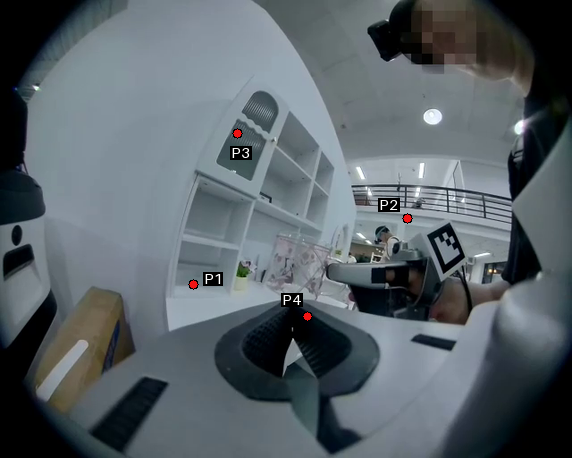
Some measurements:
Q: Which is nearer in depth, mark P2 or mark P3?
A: mark P3
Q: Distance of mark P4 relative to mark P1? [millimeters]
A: 696
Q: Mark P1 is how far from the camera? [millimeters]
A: 555
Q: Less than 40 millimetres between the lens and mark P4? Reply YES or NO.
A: NO
